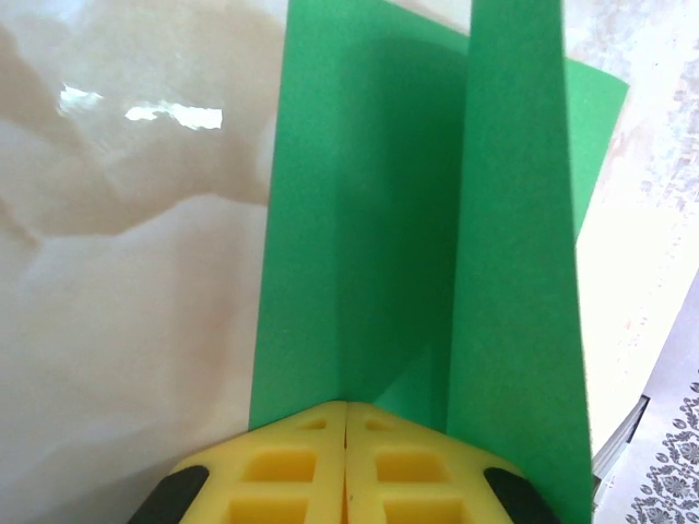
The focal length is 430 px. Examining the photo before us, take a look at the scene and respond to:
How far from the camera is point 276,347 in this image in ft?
0.237

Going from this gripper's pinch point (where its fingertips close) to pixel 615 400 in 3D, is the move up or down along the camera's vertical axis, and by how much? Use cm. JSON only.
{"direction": "down", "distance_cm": 8.8}

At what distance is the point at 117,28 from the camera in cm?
4.3

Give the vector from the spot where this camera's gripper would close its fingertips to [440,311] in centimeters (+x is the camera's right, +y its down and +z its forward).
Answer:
(2.2, -2.3, 0.7)

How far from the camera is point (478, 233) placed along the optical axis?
2.63 inches

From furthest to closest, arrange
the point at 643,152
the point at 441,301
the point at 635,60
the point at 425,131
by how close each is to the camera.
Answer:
the point at 643,152, the point at 635,60, the point at 441,301, the point at 425,131

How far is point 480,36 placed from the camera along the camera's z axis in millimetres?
64

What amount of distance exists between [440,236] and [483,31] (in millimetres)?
41

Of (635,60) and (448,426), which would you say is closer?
(448,426)

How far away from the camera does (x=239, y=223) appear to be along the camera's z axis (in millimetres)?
61

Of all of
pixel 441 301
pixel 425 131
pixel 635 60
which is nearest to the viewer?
pixel 425 131

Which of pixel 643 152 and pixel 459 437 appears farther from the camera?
pixel 643 152

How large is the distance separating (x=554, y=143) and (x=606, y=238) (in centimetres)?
16.0

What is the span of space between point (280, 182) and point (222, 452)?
4.3cm

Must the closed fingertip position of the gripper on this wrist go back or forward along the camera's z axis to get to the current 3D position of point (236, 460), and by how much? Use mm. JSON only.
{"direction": "back", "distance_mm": 28}

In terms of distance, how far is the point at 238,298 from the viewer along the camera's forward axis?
0.065m

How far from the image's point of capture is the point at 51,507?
2.24 inches

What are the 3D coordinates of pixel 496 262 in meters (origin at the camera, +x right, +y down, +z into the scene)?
(0.023, 0.000, 0.064)

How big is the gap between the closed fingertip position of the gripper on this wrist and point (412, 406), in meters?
0.019

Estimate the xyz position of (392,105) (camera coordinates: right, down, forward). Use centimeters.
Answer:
(0.8, -2.7, 7.1)

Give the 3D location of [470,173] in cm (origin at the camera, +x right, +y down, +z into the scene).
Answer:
(2.1, -1.5, 6.9)

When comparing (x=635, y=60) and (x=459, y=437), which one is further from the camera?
(x=635, y=60)

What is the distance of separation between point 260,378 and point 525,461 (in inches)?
1.70

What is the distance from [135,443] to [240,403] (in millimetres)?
17

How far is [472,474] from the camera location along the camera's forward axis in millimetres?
62

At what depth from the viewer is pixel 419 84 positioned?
7.3 cm
